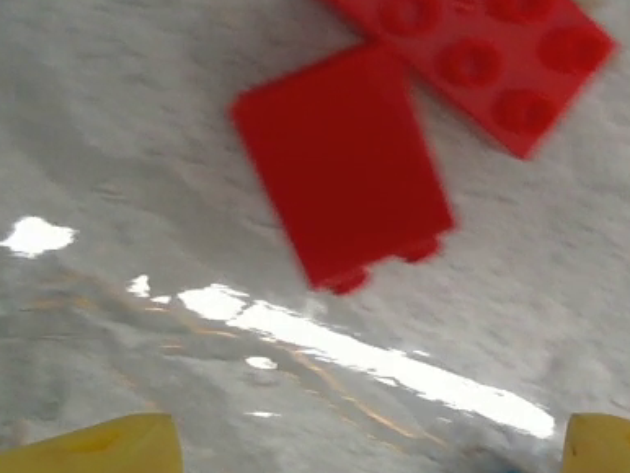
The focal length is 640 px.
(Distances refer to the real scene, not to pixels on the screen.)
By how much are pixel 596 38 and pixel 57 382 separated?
14.4cm

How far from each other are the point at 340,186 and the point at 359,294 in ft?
0.154

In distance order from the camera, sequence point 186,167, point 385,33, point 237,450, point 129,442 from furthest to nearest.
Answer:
point 237,450 → point 186,167 → point 385,33 → point 129,442

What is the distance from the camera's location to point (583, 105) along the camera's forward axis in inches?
5.86

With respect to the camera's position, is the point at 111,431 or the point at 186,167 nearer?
the point at 111,431

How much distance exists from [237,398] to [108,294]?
0.133ft

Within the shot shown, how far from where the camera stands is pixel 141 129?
0.468ft

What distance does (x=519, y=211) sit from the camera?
15.5cm

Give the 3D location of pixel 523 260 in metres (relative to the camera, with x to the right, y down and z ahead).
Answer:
(0.053, 0.006, 0.159)

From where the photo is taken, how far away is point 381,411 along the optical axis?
0.167 m

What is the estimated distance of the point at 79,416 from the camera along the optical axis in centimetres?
16.0

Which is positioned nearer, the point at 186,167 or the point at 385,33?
the point at 385,33

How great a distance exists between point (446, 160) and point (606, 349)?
0.229 feet

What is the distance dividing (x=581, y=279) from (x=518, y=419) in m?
0.042

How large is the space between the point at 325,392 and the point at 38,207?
3.17 inches

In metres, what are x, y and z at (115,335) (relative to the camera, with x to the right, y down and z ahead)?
(-0.047, 0.023, 0.155)

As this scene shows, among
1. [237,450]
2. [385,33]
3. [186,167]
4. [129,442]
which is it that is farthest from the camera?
[237,450]

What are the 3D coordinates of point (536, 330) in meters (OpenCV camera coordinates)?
(0.058, 0.024, 0.164)

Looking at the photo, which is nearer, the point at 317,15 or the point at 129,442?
the point at 129,442

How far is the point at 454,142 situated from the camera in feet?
0.488

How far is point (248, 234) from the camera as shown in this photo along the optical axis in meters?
0.151

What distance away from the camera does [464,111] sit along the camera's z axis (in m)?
0.130

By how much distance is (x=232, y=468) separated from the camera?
168mm
